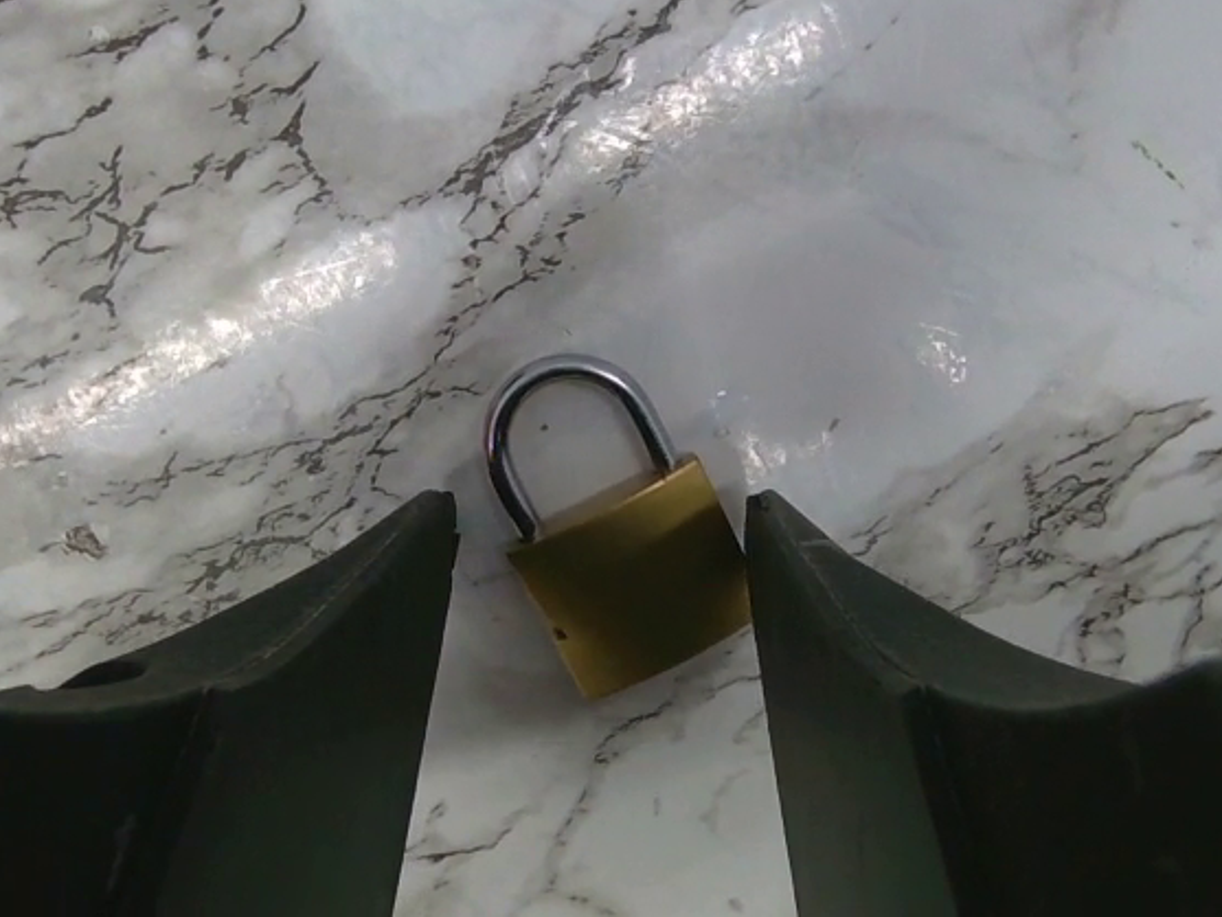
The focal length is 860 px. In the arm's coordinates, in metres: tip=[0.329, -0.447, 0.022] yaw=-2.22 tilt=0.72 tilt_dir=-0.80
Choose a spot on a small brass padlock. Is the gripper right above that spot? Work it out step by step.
Small brass padlock: pixel (635, 575)
Where the gripper would land: (596, 509)
Error right in the picture ~ 0.005 m
Error up in the picture ~ -0.012 m
Picture right, in the arm's axes = (cos(yaw), sin(yaw)) = (cos(-2.22), sin(-2.22)) = (-0.605, -0.797)
Picture up, in the arm's axes = (-sin(yaw), cos(yaw)) = (0.797, -0.605)
Move = error right * picture right + error up * picture up = 0.005 * (-0.605, -0.797) + (-0.012) * (0.797, -0.605) = (-0.013, 0.003) m
New position = tip + move = (0.329, -0.447) + (-0.013, 0.003) = (0.316, -0.444) m
Distance to move = sqrt((-0.013)**2 + 0.003**2) = 0.013 m
Lined up (within 0.02 m)? 0.013 < 0.02, so yes
